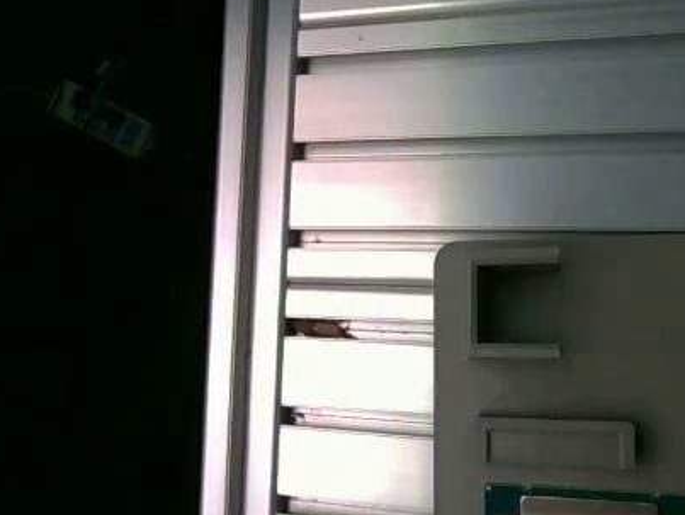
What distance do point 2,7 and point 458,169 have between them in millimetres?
1442

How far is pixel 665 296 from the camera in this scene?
0.25 m

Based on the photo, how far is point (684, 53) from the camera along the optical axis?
0.862ft

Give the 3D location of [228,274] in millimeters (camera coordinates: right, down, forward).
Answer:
(-50, 8, 293)

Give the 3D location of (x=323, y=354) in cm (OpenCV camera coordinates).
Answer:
(-0.8, 4.2, 28.7)

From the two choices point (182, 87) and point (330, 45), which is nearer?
point (330, 45)

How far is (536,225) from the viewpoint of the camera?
27.0 cm

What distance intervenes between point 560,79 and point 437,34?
5.4 cm

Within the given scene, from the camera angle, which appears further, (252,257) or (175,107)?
(175,107)

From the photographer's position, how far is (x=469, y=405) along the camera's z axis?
0.26 meters

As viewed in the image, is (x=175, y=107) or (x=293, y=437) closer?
(x=293, y=437)

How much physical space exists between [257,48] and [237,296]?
110 millimetres

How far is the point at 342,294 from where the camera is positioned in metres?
0.29

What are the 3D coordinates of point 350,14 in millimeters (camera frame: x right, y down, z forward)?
(4, -105, 302)

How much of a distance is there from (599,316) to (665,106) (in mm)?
85

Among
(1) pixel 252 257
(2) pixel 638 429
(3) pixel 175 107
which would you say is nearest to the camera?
(2) pixel 638 429

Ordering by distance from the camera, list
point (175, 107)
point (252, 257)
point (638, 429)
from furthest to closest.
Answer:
point (175, 107)
point (252, 257)
point (638, 429)

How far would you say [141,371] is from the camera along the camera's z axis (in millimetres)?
1212

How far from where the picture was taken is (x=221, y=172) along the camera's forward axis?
0.30 meters

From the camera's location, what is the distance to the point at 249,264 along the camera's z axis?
0.29 metres

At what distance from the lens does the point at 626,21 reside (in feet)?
0.89

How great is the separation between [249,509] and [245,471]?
1.6cm

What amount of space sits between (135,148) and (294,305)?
1.08 m
